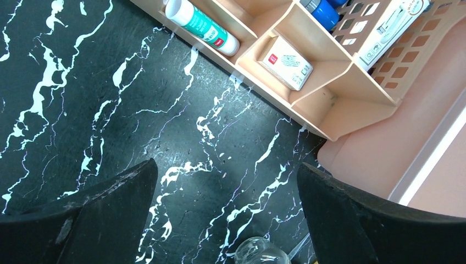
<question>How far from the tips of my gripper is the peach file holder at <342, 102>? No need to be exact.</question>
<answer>I'd put it at 24 centimeters.</answer>
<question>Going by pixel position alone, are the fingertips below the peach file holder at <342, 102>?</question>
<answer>Yes.</answer>
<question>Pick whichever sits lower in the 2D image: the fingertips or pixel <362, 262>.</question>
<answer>In the 2D image, pixel <362, 262> appears lower than the fingertips.</answer>
